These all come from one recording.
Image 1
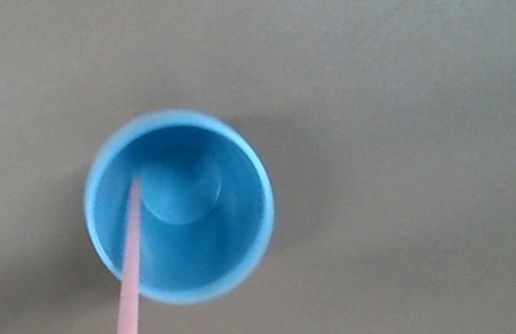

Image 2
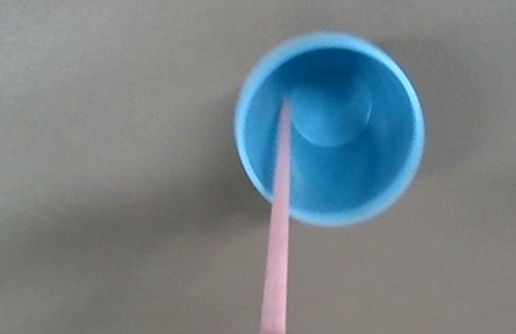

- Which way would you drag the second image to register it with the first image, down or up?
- Down
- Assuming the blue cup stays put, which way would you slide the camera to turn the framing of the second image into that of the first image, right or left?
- Right
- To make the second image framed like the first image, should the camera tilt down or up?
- Up
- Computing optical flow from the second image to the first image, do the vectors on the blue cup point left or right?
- Left
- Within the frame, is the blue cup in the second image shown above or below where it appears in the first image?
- Above
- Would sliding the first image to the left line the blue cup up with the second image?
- No
